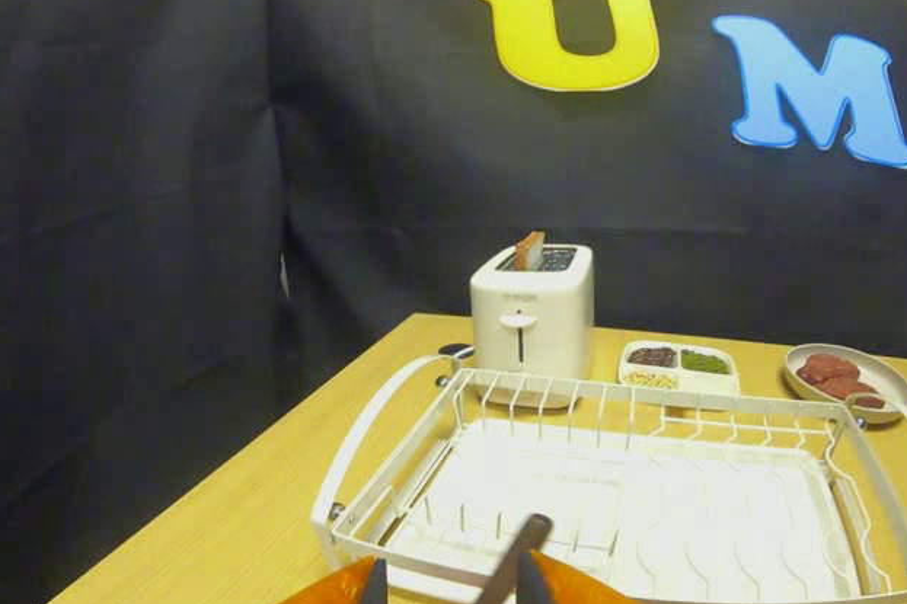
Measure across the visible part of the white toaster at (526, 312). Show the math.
True size: about 13.0 cm
Endpoints: (472, 312), (593, 312)
Size in pixels = 593 - 472 = 121 px
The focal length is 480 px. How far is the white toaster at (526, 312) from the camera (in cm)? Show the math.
Distance from the camera = focal length * true size / size in pixels = 480 * 13.0 / 121 = 51.6 cm
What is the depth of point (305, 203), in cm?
89.8
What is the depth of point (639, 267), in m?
0.740
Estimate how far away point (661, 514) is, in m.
0.353
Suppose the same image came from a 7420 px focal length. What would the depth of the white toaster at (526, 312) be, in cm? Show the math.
Distance from the camera = focal length * true size / size in pixels = 7420 * 13.0 / 121 = 797.2 cm
